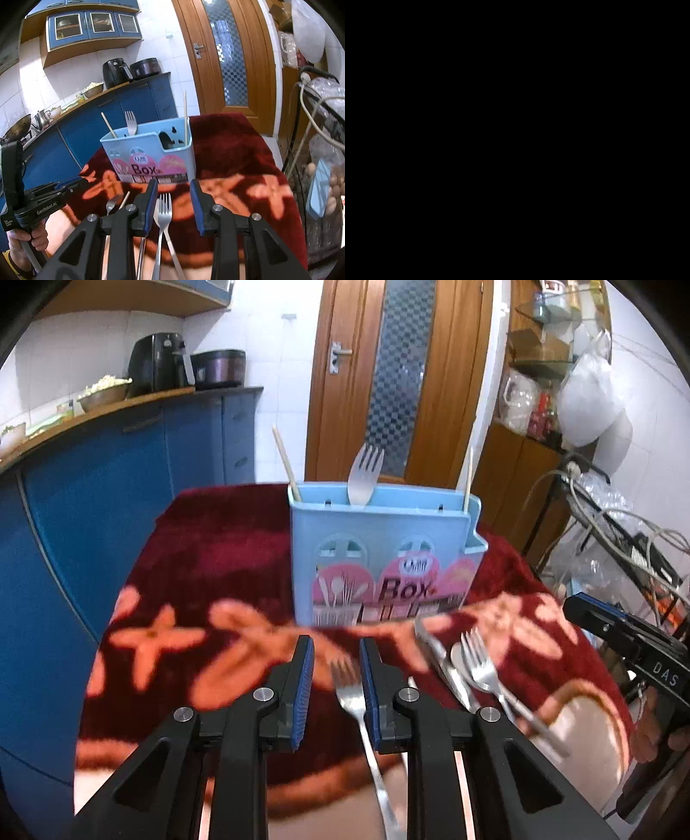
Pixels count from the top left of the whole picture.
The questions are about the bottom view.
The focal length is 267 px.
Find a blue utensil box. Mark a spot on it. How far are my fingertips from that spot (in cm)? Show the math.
Where the fingertips would meet: at (339, 644), depth ≈ 13.1 cm
Blue utensil box: at (383, 555), depth ≈ 20.5 cm
Ahead = object depth − fingertip depth = 20.5 − 13.1 = 7.4 cm
Right of the fingertips ≈ 3.4 cm
Down from the fingertips ≈ -5.0 cm
Straight-line distance = √(ahead² + right² + down²) = √(7.4² + 3.4² + (-5.0)²) = 9.6 cm
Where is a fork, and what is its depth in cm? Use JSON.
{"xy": [350, 693], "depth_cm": 17.8}
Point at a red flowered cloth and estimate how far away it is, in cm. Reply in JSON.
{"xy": [224, 555], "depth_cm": 29.4}
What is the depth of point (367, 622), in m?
0.244
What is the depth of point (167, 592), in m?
0.247
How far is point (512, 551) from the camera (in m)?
0.370
